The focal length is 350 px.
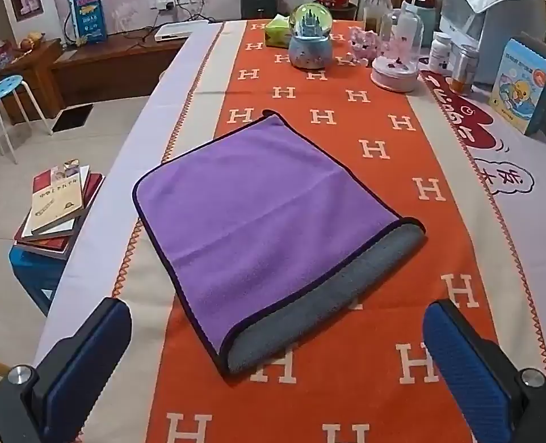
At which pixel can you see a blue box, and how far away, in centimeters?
(523, 85), 54.5 centimeters

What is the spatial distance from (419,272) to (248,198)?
24.5cm

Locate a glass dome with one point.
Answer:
(398, 57)

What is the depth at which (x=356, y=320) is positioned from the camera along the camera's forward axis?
0.363 meters

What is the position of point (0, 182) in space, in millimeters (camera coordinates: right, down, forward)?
(-1694, -213, 1676)

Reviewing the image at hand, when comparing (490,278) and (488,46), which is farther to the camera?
(488,46)

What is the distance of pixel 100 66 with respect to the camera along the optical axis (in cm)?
195.8

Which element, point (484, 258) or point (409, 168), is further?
point (409, 168)

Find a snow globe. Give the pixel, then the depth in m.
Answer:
(311, 37), 0.696 m

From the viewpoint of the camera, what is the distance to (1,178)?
1.696 m

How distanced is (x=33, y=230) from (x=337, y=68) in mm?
814

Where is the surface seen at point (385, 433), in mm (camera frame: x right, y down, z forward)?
(107, 205, 279)

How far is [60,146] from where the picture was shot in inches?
73.35

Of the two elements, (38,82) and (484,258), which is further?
(38,82)

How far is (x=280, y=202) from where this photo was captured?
47.2cm

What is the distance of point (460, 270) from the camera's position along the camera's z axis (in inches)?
15.51

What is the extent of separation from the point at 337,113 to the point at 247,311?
416 millimetres

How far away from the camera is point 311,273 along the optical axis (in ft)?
1.291

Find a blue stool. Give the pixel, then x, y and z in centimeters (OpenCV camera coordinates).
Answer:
(3, 91), at (-160.8, -74.9, 151.2)

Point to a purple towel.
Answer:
(259, 210)

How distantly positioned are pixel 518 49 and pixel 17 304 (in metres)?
1.869

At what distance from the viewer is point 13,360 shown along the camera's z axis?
1.014m
